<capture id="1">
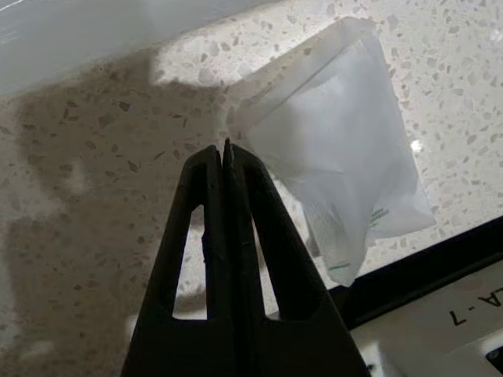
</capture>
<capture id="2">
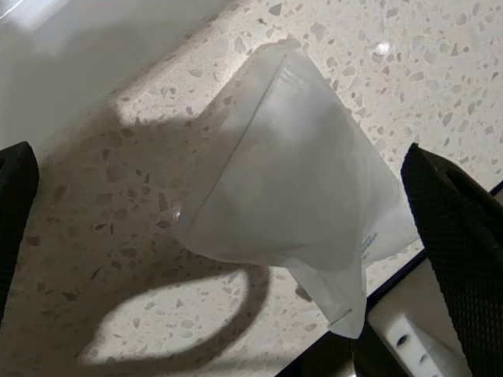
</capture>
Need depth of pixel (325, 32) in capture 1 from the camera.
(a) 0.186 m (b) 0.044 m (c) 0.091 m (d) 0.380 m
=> a
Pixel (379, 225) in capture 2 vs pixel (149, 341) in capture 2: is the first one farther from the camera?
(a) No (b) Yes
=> b
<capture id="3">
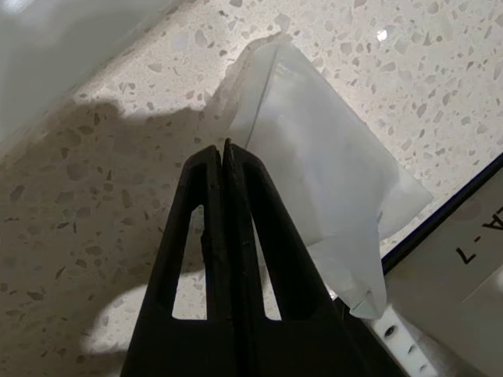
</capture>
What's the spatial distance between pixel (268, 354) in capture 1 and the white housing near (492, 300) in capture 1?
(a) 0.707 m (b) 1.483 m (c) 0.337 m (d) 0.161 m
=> c
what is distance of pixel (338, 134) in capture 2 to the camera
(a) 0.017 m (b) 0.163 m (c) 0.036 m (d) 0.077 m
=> b
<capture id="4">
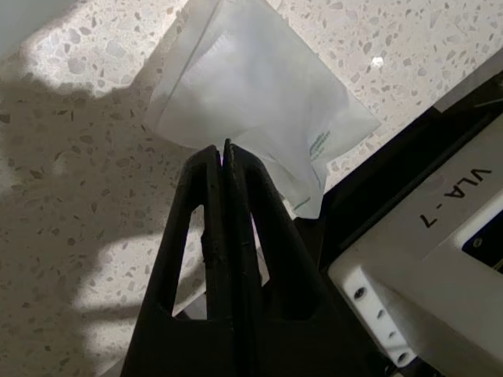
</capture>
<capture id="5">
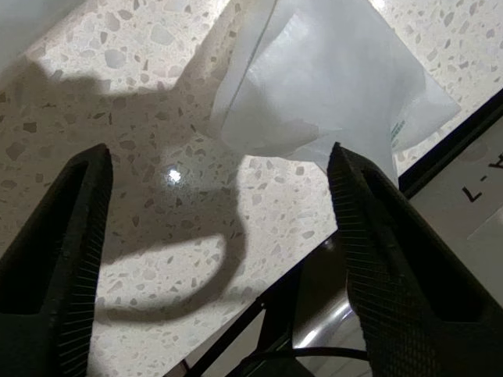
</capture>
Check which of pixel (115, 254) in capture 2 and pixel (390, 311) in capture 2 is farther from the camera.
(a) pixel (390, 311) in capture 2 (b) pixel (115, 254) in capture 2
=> a
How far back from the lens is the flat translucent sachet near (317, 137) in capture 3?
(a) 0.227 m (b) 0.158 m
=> b
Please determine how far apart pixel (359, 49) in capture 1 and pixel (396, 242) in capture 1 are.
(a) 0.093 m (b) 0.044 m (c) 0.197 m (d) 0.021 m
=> a
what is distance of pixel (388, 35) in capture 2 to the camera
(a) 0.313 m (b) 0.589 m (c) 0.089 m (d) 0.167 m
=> d
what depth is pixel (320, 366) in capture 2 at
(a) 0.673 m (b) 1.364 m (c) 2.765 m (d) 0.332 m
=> d
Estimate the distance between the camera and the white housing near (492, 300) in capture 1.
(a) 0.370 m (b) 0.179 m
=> a
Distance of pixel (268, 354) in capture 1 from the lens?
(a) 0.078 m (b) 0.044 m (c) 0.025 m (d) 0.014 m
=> a
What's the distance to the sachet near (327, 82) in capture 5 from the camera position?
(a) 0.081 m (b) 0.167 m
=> b
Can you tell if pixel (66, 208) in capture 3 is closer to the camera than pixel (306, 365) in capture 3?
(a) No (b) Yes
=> a
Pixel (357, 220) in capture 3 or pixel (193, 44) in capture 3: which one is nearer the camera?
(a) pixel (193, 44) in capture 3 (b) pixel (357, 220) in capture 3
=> a
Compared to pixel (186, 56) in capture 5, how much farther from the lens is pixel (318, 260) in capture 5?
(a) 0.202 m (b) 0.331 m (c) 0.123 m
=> a
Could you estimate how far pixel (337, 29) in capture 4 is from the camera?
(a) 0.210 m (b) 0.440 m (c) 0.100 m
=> a
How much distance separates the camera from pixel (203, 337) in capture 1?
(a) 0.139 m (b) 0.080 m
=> b
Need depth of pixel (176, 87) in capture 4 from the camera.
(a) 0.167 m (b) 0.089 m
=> a
